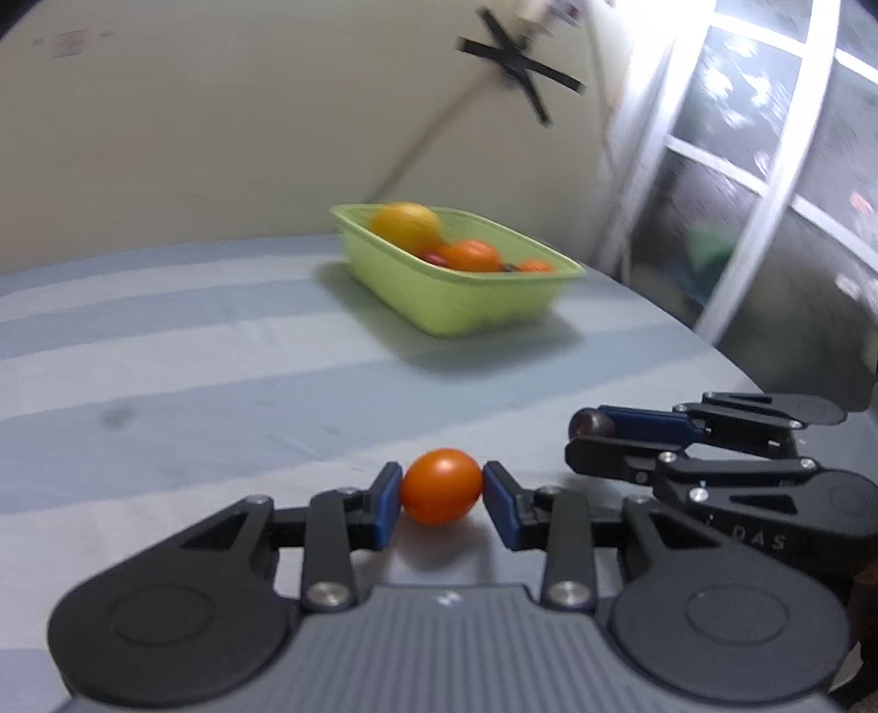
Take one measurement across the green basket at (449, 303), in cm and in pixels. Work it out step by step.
Actual size ≈ 17.7 cm
Opposite edges: (351, 268), (577, 278)
Size in the image = √((577 − 351)² + (278 − 268)²) = 226 px
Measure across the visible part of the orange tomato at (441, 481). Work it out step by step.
Actual size ≈ 2.8 cm
Opposite edges: (441, 448), (441, 524)
Size in the image = 524 − 448 = 76 px
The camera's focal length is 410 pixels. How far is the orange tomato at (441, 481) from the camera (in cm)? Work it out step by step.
Distance from the camera = focal length × actual size ÷ size in the image = 410 × 2.8 ÷ 76 = 15.1 cm
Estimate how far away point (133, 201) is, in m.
0.274
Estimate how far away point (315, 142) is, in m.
0.357
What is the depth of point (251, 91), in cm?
28.2
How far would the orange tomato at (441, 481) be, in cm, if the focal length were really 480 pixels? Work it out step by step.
Distance from the camera = focal length × actual size ÷ size in the image = 480 × 2.8 ÷ 76 = 17.7 cm
